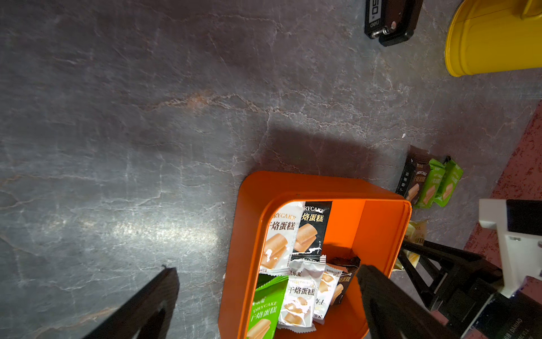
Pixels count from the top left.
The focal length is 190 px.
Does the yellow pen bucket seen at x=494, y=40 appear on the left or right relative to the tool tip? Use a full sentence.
The side of the gripper that the yellow pen bucket is on is the right.
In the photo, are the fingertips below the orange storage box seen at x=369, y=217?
Yep.
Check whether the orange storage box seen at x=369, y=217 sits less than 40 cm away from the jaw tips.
Yep
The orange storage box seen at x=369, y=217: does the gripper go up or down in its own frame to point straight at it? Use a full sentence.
In the tool frame, pointing straight at the orange storage box seen at x=369, y=217 requires the gripper to move down.
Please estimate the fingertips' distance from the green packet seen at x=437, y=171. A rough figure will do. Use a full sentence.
Measured at the fingertips, my distance to the green packet seen at x=437, y=171 is 35 cm.
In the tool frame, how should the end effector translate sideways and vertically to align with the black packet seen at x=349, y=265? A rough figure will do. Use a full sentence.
To center the black packet seen at x=349, y=265 on the tool axis, the gripper moves 11 cm to the right and 13 cm down.
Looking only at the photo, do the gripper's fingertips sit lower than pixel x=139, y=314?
Nope.
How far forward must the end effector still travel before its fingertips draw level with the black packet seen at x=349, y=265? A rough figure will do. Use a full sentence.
Measured along the approach axis, the fingertips are short of the black packet seen at x=349, y=265 by 11 cm.
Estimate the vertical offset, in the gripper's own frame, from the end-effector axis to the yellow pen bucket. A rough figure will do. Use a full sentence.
In the wrist view, the vertical jog that puts the tool tip in line with the yellow pen bucket is 11 cm up.
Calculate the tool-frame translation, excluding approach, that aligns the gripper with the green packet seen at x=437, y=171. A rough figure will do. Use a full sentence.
The alignment correction needed for the green packet seen at x=437, y=171 in the gripper's own frame is 27 cm to the right and 5 cm down.
